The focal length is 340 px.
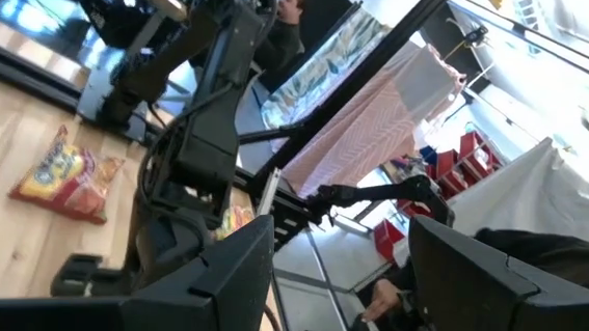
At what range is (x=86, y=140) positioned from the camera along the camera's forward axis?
0.650 m

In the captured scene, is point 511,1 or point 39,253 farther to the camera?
point 511,1

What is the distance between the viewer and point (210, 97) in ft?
1.209

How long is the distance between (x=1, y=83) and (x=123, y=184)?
0.258 meters

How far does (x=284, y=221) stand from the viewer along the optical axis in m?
1.030

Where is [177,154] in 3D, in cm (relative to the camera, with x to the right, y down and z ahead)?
(-11.4, -1.1, 33.3)

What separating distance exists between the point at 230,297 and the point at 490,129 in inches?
193.38

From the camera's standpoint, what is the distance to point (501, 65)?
428.5 centimetres

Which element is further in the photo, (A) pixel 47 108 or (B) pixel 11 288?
(A) pixel 47 108

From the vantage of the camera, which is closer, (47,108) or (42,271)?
(42,271)

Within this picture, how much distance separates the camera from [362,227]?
3607mm

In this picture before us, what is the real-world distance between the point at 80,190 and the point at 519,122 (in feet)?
15.523

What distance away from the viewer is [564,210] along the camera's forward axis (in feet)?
5.345

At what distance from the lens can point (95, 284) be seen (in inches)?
15.12

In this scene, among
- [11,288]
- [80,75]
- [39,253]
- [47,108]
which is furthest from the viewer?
[80,75]

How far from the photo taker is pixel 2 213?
445 mm

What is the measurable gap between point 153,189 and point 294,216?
28.94 inches

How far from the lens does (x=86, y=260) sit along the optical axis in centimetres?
41.1

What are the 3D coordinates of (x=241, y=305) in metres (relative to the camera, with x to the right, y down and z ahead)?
(-0.012, 0.031, 0.074)

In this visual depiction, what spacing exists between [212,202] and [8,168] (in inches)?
13.68

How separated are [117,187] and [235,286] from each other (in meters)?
0.634

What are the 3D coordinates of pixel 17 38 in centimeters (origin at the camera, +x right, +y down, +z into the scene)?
(-55.3, -25.3, 69.9)

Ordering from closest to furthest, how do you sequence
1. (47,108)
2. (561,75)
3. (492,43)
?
(47,108), (561,75), (492,43)
